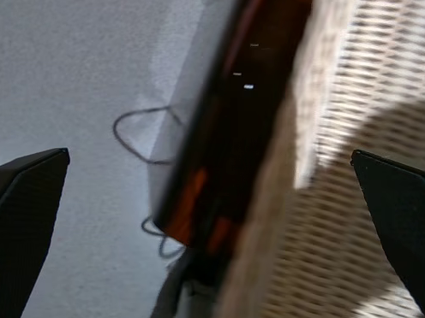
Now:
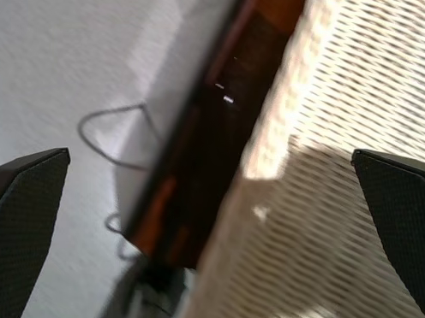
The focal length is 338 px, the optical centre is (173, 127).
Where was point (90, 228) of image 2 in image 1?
[130, 228]
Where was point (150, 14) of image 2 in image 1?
[170, 6]
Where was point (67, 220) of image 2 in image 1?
[107, 221]
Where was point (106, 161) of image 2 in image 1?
[141, 160]
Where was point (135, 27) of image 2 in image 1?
[157, 21]
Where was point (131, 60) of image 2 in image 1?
[156, 54]
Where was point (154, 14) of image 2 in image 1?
[175, 6]
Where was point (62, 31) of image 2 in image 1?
[85, 33]
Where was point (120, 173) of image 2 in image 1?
[153, 171]
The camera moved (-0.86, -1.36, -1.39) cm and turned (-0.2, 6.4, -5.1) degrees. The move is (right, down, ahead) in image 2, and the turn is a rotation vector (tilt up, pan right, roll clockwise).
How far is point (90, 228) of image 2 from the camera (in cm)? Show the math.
Match in image 1: (130, 228)
Lens distortion: small
Corrected for the turn = (130, 228) rotated by (0.2, -6.4, 5.1) degrees = (82, 223)
Shift in x = 82 - 90 = -8 px, too small to triangulate
Depth by eye ~ 53.7 cm
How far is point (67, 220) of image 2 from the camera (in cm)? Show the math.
Match in image 1: (107, 221)
Lens distortion: small
Corrected for the turn = (107, 221) rotated by (0.2, -6.4, 5.1) degrees = (58, 214)
Shift in x = 58 - 67 = -9 px, too small to triangulate
Depth by eye ~ 53.8 cm
